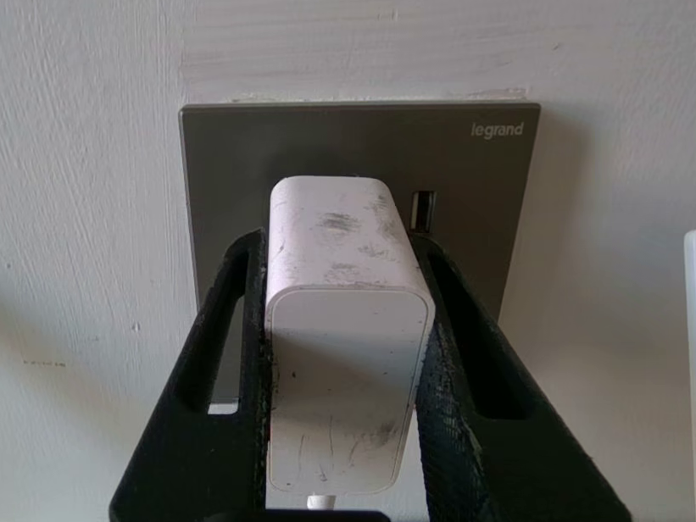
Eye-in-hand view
From the viewpoint of this photo, the adapter at (342, 342) is 10.0 centimeters away.
Of the wall socket at (354, 143) and the surface at (302, 380), the one farther from the camera is the wall socket at (354, 143).
Between the surface at (302, 380) and the adapter at (342, 342), the distance is 1.1 centimeters.
Measured point to point, the surface at (497, 460) and the wall socket at (354, 143) are 9.2 centimeters apart.
